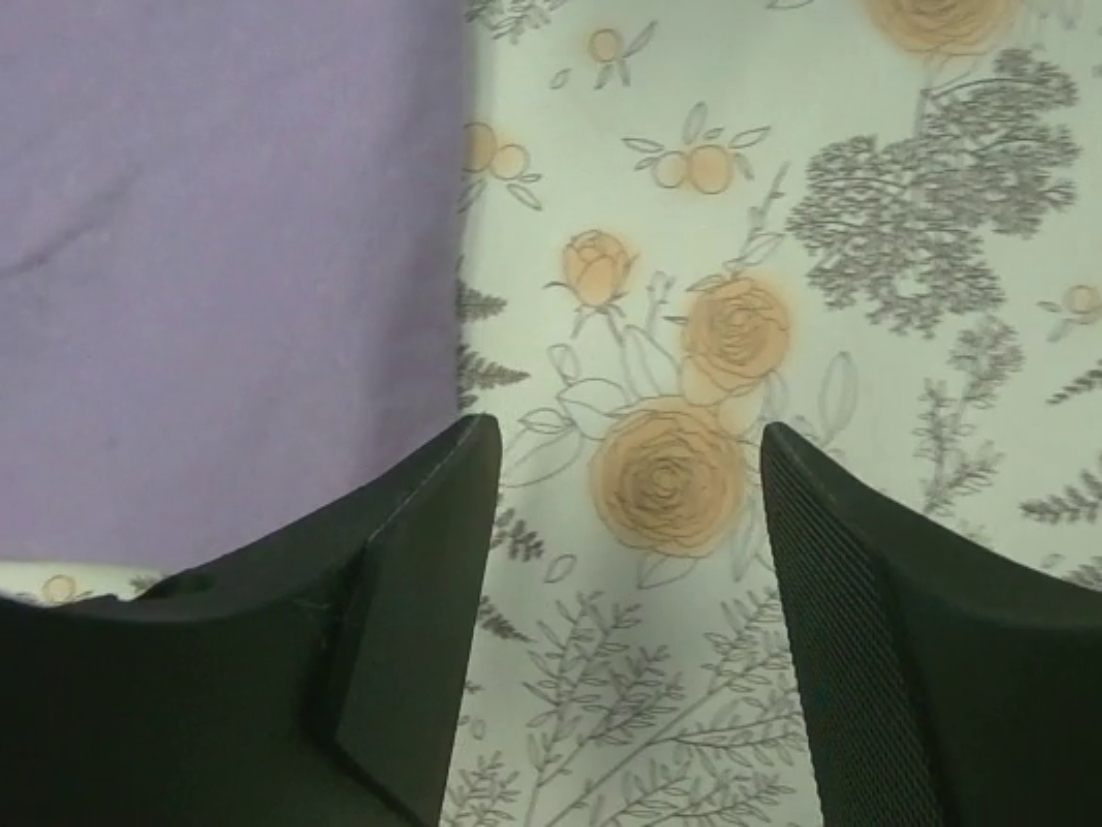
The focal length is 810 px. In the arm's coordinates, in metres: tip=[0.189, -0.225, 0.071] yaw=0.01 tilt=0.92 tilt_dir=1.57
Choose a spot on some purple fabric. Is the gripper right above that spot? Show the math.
Purple fabric: pixel (226, 87)
Where the gripper would land: (624, 419)
Gap right in the image ~ -0.104 m
Gap up in the image ~ 0.085 m
Image right, in the arm's axes = (cos(yaw), sin(yaw)) = (cos(0.01), sin(0.01)) = (1.000, 0.010)
Image up, in the arm's axes = (-sin(yaw), cos(yaw)) = (-0.010, 1.000)
Move = gap right * image right + gap up * image up = -0.104 * (1.000, 0.010) + 0.085 * (-0.010, 1.000) = (-0.105, 0.084) m
Target = tip + move = (0.189, -0.225) + (-0.105, 0.084) = (0.084, -0.141) m
Distance to move = sqrt((-0.105)**2 + 0.084**2) = 0.134 m
Lined up (within 0.02 m)? 0.134 >= 0.02, so no
